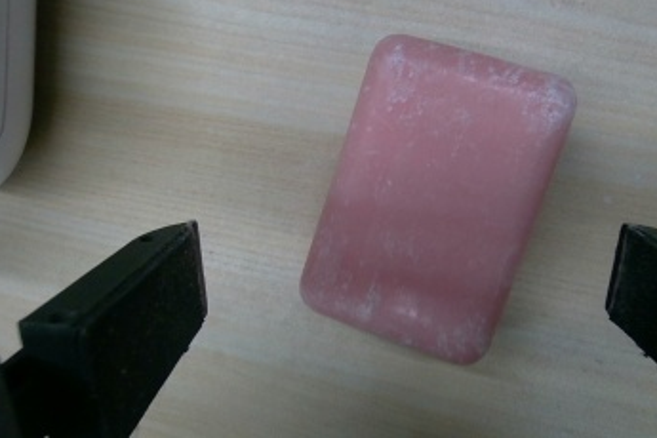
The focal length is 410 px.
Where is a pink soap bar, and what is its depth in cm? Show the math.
Location: (438, 195)
Edge pixels: (388, 337), (482, 55)
Apparent size = sqrt((482 - 388)**2 + (337 - 55)**2) = 297 px
Real size ~ 7.4 cm
Distance = focal length * real size / apparent size = 410 * 7.4 / 297 = 10.2 cm
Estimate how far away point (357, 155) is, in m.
0.105
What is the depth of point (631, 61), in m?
0.119
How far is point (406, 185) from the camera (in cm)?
10.3
